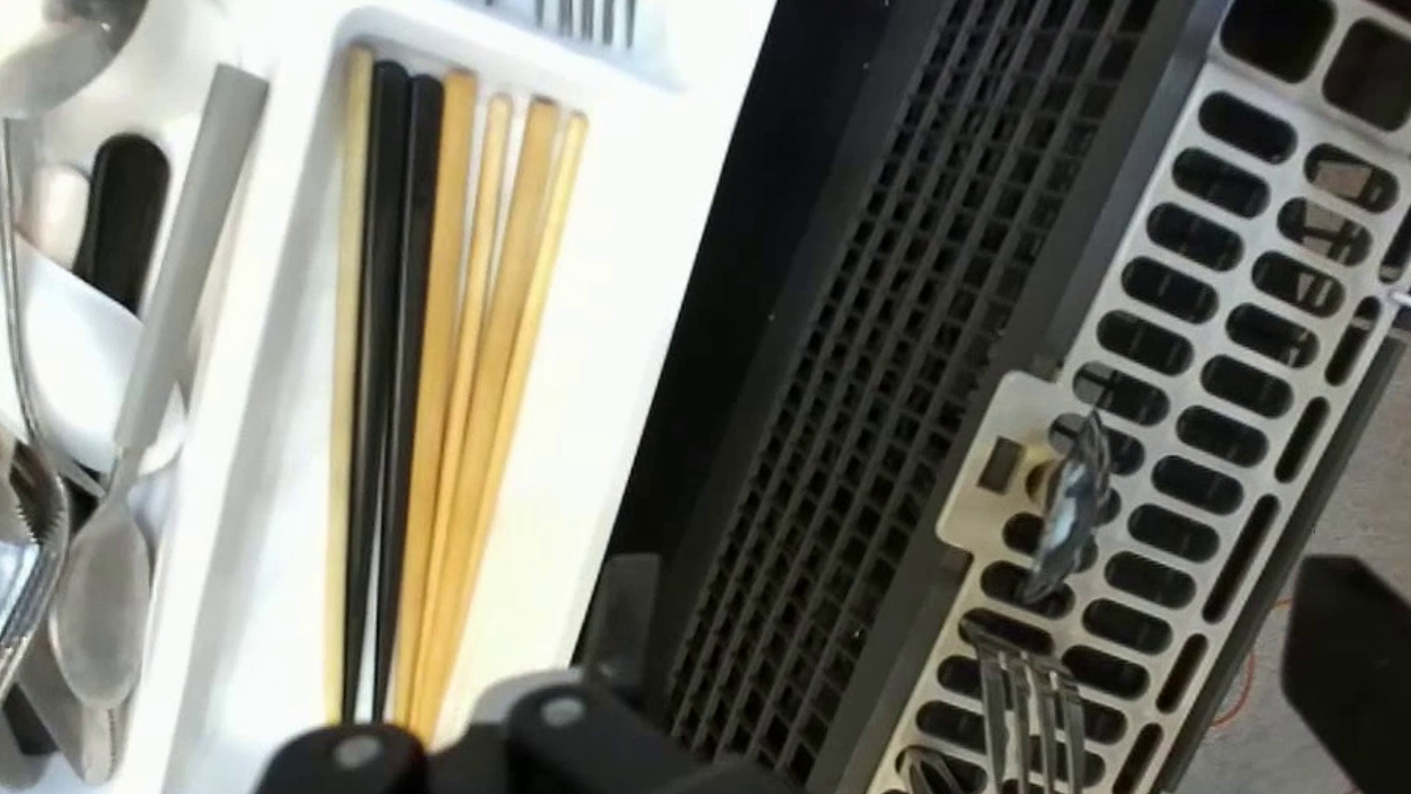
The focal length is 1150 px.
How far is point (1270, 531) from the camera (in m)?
0.263
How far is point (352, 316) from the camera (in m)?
0.301
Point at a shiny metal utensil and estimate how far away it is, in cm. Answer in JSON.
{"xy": [104, 589], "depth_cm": 27.7}
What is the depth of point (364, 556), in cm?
32.5
